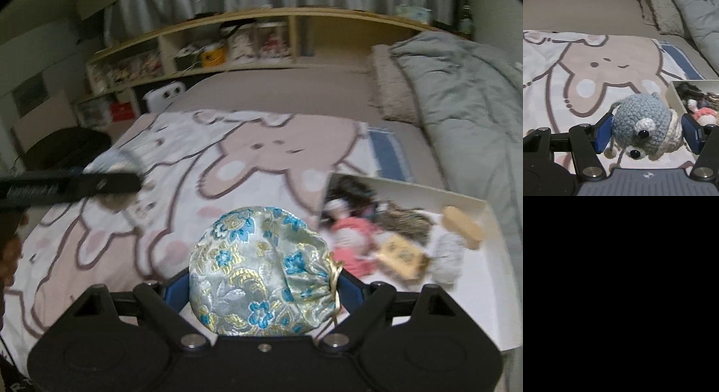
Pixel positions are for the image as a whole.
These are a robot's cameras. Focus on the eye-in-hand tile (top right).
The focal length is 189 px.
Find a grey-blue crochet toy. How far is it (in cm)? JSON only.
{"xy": [641, 116], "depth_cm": 12.6}
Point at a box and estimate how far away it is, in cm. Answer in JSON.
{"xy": [673, 91], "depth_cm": 43.8}
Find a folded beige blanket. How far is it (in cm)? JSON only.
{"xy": [661, 7], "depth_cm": 88.3}
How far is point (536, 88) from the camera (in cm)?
37.7
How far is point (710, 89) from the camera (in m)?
0.523
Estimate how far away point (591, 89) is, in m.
0.433
